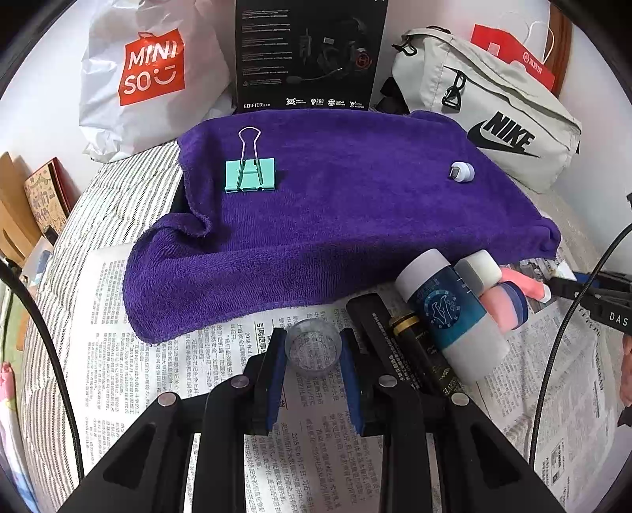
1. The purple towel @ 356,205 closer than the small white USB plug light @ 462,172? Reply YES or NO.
YES
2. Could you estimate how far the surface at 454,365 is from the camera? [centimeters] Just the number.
10.4
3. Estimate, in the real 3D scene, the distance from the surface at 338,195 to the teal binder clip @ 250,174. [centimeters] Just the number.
7.4
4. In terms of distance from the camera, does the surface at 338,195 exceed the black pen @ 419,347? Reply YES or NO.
YES
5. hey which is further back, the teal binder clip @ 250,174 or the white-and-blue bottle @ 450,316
teal binder clip
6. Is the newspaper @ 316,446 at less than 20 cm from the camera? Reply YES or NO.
YES
